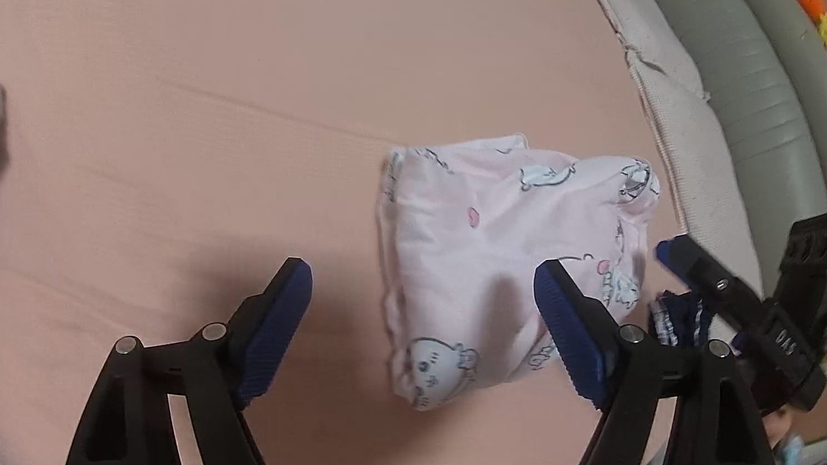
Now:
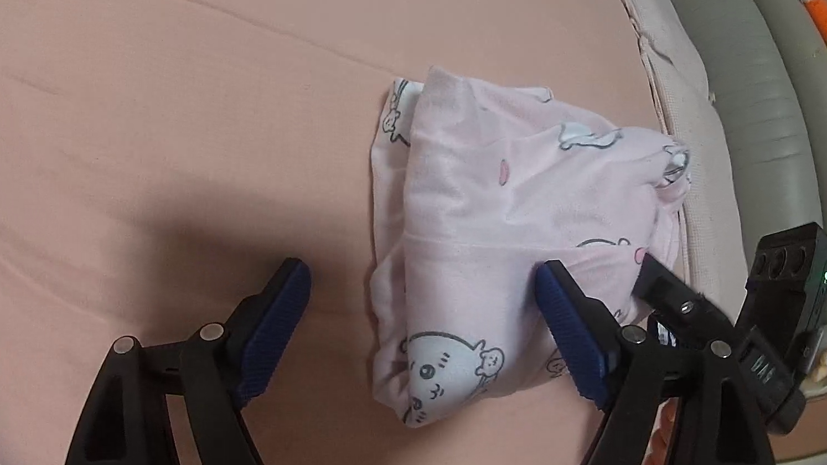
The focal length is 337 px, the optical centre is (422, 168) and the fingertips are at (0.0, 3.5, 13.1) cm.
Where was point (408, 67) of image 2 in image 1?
[404, 136]
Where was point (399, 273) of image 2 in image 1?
[402, 298]
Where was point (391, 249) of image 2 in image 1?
[395, 281]
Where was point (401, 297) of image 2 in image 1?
[404, 315]
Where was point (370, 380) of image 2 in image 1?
[390, 377]
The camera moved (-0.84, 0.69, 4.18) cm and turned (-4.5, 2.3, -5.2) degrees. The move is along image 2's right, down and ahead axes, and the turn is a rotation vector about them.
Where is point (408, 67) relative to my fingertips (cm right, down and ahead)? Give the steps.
Same point in image 1: (404, 136)
Lens distortion: too large to triangulate
Depth by eye ~ 19.0 cm
Right of the camera ~ -0.9 cm
Down from the camera ~ -5.9 cm
Offset = (right, down, depth) - fingertips = (-0.9, -5.9, 19.0) - (0.0, 3.5, 13.1) = (-0.9, -9.4, 5.9) cm
Between the fingers? no
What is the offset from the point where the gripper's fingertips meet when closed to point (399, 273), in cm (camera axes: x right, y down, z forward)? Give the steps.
Same point in image 1: (402, 298)
Lens distortion: too large to triangulate
Depth by eye ~ 13.7 cm
Right of the camera = (x - centre x) * depth / focal length = (399 - 422) * 13.7 / 337 = -0.9 cm
Down from the camera = (y - centre y) * depth / focal length = (273 - 168) * 13.7 / 337 = 4.3 cm
Offset = (right, down, depth) - fingertips = (-0.9, 4.3, 13.7) - (0.0, 3.5, 13.1) = (-0.9, 0.8, 0.6) cm
Between the fingers? maybe
